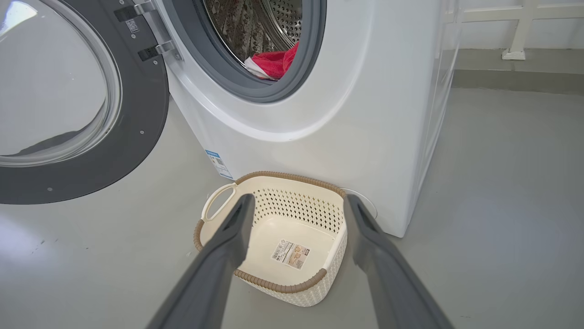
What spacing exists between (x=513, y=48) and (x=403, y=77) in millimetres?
877

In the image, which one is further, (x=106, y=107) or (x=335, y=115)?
(x=106, y=107)

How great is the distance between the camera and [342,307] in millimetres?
388

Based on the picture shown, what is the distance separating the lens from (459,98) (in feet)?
2.555

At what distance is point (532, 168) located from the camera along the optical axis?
19.90 inches

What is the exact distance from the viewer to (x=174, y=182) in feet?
2.639

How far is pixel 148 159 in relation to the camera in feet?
3.189

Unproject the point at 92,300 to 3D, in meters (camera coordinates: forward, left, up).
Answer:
(0.516, 0.476, -0.329)

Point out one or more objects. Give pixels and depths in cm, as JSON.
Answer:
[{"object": "white railing", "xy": [520, 27], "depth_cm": 70.4}, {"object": "basket", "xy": [283, 289], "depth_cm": 30.0}]

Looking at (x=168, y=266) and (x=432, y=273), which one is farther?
(x=168, y=266)

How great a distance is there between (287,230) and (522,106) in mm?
826

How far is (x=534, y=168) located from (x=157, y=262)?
934 mm

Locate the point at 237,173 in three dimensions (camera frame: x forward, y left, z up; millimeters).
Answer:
(661, 159, -31)

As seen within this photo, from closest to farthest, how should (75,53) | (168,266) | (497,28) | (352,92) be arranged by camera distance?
(352,92) → (75,53) → (168,266) → (497,28)

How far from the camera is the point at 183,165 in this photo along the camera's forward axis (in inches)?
34.18

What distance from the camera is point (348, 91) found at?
294 mm

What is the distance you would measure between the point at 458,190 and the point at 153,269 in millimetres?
751

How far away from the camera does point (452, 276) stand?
38.0 centimetres
